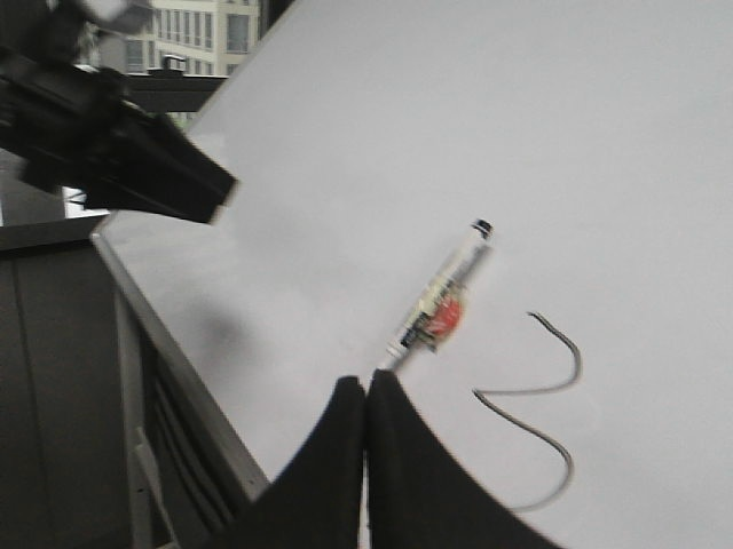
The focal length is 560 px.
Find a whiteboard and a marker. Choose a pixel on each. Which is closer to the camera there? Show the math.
Whiteboard: at (383, 125), depth: about 57.1 cm
Marker: at (433, 317), depth: about 39.6 cm
Comparison: 39.6 < 57.1
Answer: marker
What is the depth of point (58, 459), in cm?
102.3
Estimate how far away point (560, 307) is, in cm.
36.1
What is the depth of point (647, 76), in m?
0.406
